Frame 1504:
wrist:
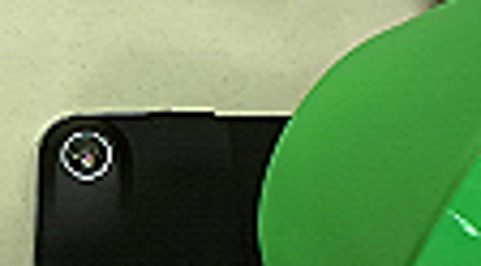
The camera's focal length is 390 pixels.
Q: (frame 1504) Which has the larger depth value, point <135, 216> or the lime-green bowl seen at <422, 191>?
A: point <135, 216>
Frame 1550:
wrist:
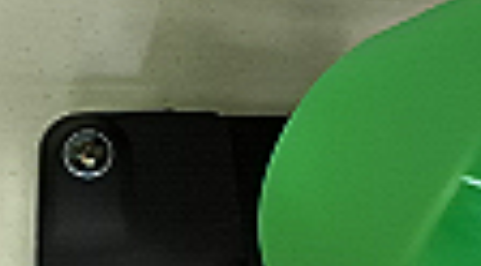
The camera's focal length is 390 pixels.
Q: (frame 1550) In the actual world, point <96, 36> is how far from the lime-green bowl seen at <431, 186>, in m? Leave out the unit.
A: 0.762
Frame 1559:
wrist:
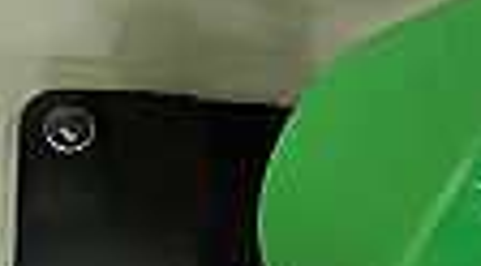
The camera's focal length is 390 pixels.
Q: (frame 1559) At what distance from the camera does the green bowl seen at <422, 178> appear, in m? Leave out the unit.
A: 0.094
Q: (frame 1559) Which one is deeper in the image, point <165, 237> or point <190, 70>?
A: point <190, 70>
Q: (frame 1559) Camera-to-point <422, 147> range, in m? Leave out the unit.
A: 0.097
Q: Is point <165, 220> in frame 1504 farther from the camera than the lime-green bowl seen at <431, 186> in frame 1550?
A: yes
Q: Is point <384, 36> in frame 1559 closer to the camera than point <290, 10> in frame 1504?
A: yes
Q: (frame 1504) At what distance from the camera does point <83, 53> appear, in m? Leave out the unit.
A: 0.623
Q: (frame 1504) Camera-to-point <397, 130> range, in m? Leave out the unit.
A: 0.105
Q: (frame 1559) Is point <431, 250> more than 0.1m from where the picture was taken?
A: yes
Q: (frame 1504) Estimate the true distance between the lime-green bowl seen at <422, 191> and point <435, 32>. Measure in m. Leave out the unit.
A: 0.052
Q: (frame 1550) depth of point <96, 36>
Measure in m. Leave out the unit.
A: 0.749
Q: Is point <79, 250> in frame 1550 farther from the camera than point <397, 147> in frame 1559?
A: yes
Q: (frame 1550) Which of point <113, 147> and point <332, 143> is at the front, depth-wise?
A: point <332, 143>
